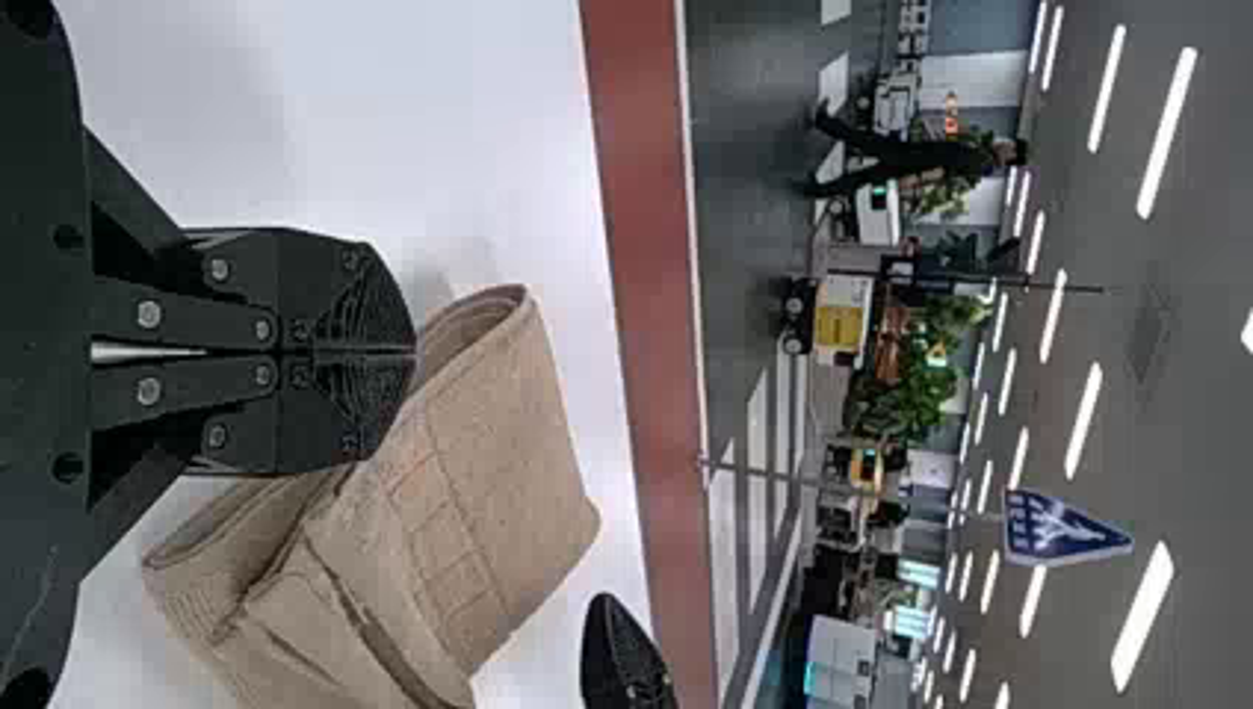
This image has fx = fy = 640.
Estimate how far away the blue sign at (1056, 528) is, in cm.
276.0
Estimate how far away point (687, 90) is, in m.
3.01
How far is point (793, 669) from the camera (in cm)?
758.3
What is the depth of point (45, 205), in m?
0.09
